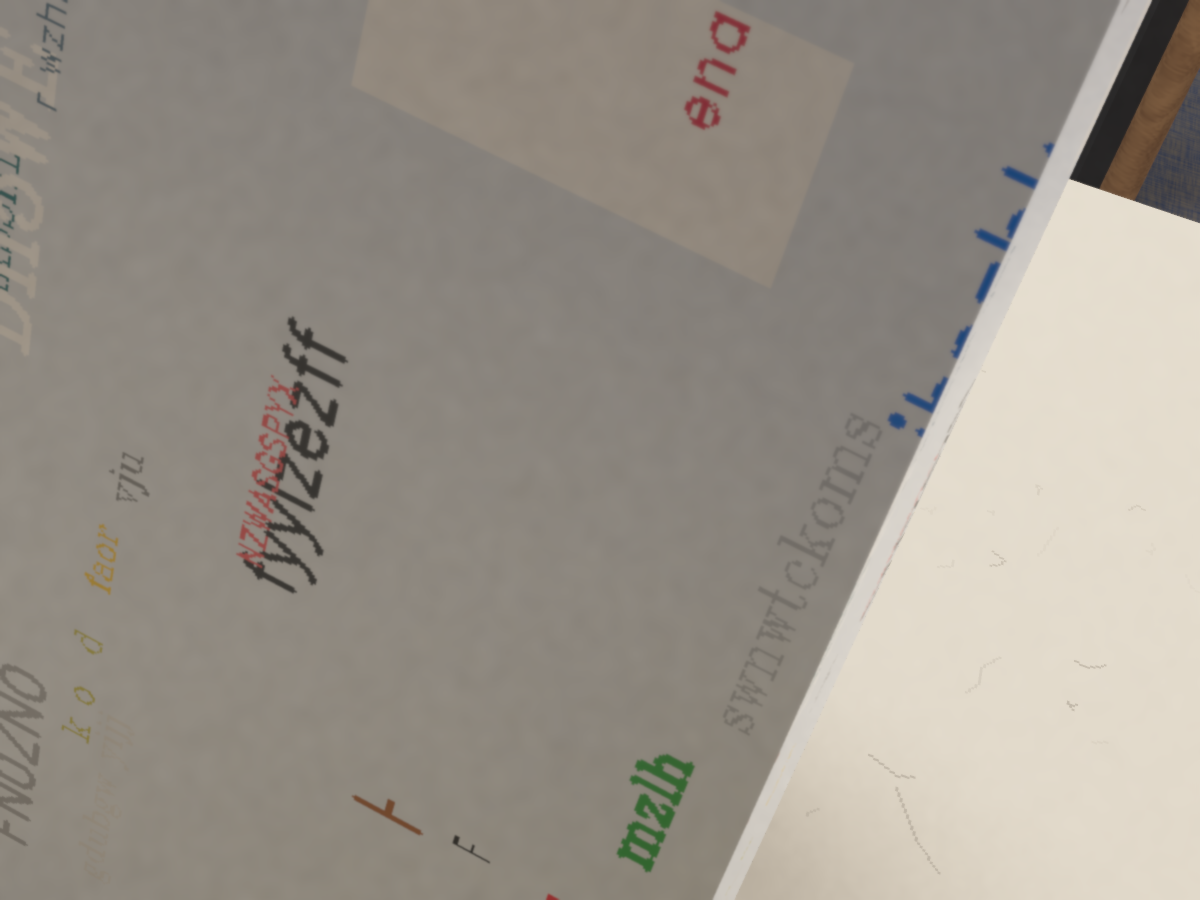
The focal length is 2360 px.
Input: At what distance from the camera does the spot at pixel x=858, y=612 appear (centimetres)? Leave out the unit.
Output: 30.6
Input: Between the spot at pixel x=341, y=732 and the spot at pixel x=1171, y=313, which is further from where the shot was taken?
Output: spot at pixel x=1171, y=313
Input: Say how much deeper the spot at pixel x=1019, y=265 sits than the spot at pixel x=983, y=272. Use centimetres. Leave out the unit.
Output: 3.6
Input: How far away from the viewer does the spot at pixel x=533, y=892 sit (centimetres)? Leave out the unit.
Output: 31.8
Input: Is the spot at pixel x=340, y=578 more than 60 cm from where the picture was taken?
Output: No.
